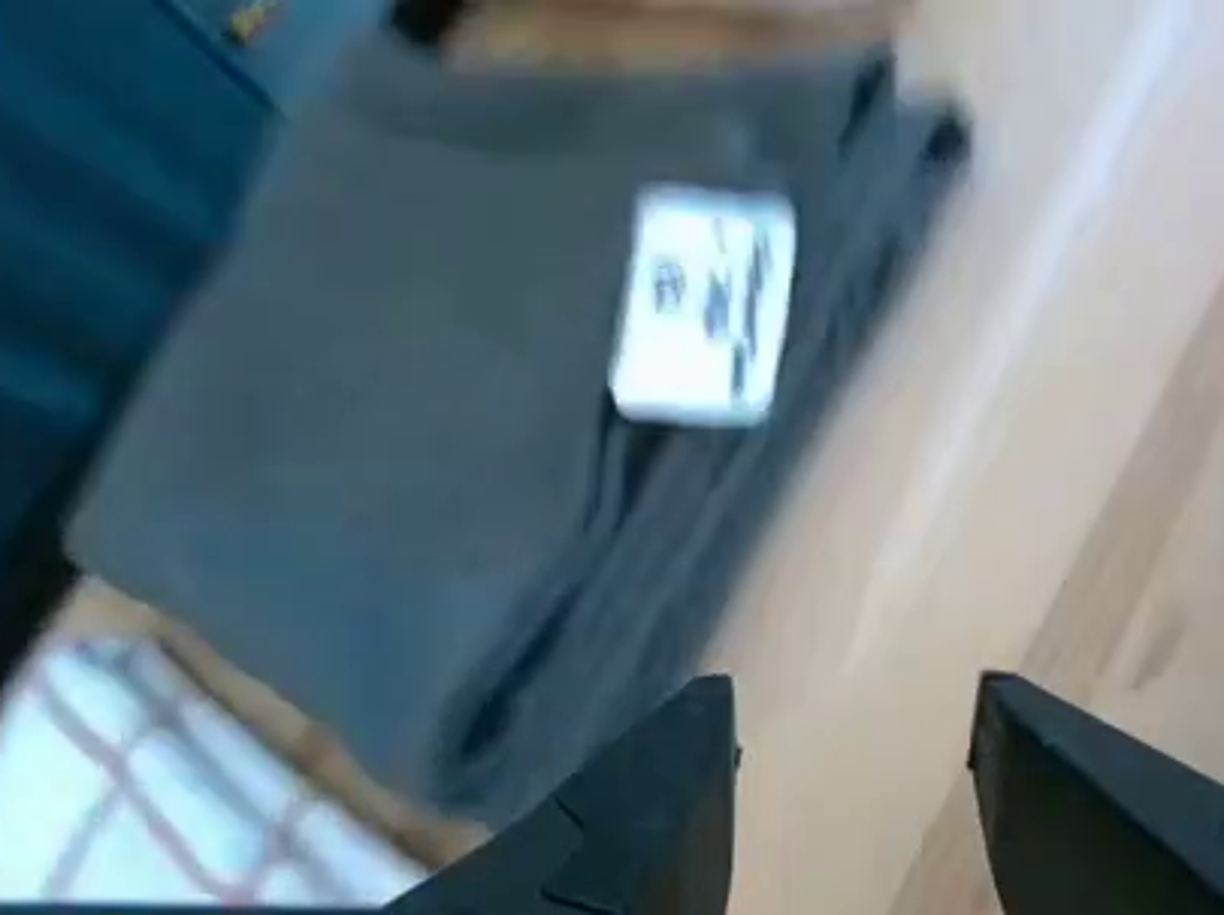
Prompt: how wide would u say the white label is
(A) 3.6 cm
(B) 2.2 cm
Response: A

Prompt: The cloth at x=442, y=545 is how far from the camera?
(A) 22.8 cm
(B) 41.2 cm
Response: A

Prompt: Please report the distance between the lens and the white label.
(A) 6.6 cm
(B) 12.0 cm
(C) 21.9 cm
(D) 39.9 cm
Response: C

